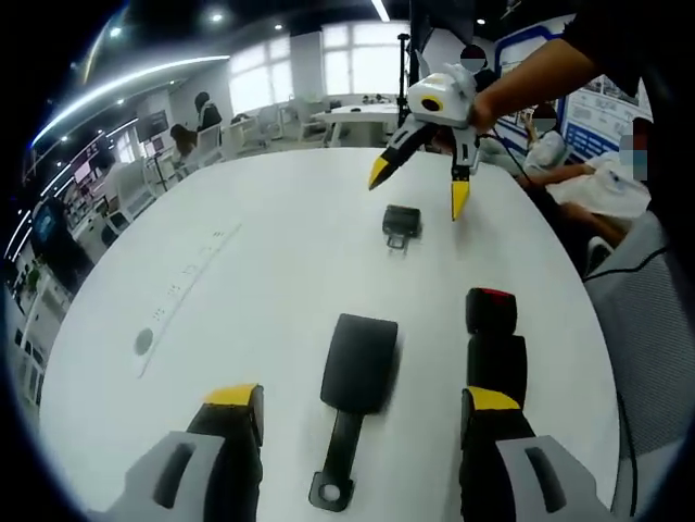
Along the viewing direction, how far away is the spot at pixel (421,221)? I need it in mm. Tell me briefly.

About 338 millimeters.

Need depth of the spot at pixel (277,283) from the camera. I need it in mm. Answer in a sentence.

The depth is 261 millimeters.

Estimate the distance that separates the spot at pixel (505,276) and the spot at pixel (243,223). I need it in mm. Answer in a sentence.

I'd say 418 millimeters.

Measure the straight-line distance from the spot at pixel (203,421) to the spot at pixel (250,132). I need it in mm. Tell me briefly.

About 4485 millimeters.

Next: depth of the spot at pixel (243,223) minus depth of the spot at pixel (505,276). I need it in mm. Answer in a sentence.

The spot at pixel (243,223) is farther by 113 millimeters.

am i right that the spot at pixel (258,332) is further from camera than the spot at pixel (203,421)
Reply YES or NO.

YES.

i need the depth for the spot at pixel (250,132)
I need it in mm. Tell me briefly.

About 3153 millimeters from the camera.

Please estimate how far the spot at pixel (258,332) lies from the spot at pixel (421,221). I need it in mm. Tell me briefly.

Roughly 275 millimeters.

